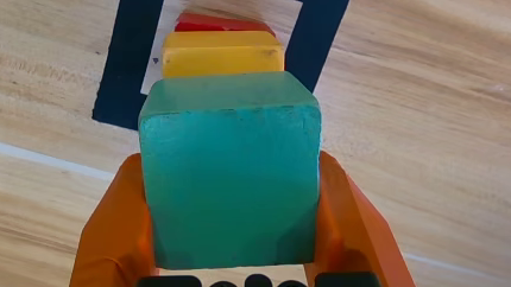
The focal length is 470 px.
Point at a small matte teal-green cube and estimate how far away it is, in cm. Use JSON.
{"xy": [228, 142], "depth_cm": 11.1}
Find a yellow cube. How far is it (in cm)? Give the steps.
Location: (191, 53)
Opposite edges: (163, 55), (281, 49)
Span in pixels = √((281 - 163)² + (55 - 49)²) = 118 px
Real span ≈ 3.8 cm
Distance from the camera = focal length · real span / span in pixels = 470 · 3.8 / 118 = 15.1 cm
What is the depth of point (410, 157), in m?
0.241
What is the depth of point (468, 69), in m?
0.224
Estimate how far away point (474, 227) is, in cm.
25.4
